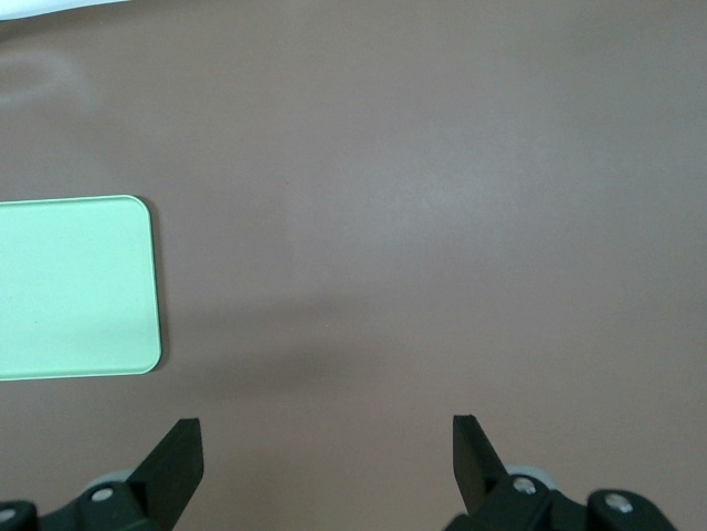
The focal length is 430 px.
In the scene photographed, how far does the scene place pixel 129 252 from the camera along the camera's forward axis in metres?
0.631

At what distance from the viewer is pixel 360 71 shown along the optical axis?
0.610 meters

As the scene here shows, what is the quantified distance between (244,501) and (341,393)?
23.2cm

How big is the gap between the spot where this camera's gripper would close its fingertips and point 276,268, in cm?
48.5

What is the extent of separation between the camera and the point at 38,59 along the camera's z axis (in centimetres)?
62.0

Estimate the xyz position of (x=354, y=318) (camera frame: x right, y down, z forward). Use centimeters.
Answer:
(-0.3, 7.5, 63.6)

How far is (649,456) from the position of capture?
2.097ft

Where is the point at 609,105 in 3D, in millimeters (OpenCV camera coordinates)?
(361, -231, 605)

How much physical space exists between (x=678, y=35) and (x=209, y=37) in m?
0.665

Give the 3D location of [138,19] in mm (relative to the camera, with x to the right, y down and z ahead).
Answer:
(-315, -359, 613)

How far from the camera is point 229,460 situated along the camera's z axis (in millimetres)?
656

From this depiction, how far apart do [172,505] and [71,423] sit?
68.1cm

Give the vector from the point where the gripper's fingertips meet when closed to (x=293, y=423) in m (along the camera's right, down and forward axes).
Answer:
(-0.085, 0.177, 0.486)

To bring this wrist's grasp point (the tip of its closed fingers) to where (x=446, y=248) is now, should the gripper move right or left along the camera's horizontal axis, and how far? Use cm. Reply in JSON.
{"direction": "right", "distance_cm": 14.3}

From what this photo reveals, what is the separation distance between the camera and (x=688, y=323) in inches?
24.56

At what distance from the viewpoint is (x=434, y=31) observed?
0.604 meters

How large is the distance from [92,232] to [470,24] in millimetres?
627

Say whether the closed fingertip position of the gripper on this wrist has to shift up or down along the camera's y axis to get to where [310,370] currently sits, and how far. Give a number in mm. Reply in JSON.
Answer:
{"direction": "down", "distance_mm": 95}

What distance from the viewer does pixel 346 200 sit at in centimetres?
62.4

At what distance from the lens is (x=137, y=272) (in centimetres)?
63.3

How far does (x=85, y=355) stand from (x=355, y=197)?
472 mm

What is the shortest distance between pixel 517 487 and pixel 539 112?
2.024ft

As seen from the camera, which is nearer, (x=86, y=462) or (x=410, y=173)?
(x=410, y=173)

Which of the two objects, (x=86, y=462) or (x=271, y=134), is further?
(x=86, y=462)
